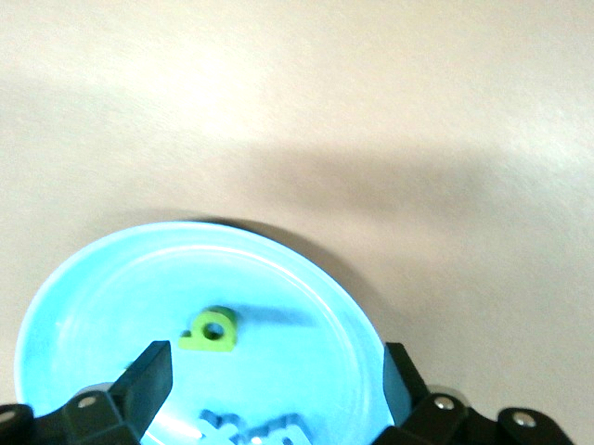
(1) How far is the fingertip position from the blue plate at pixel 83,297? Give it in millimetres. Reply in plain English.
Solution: About 113mm straight-line.
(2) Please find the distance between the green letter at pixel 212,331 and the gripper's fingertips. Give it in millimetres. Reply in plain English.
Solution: About 52mm.
